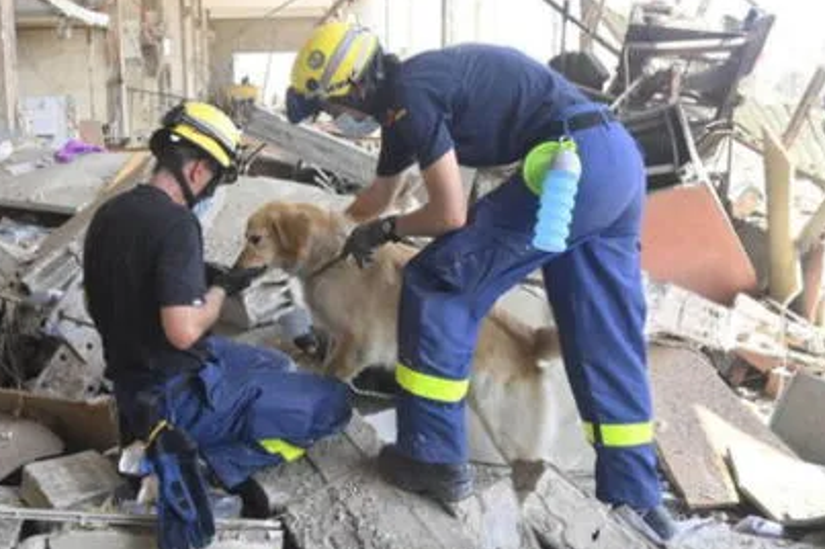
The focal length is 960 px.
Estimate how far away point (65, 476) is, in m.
3.473
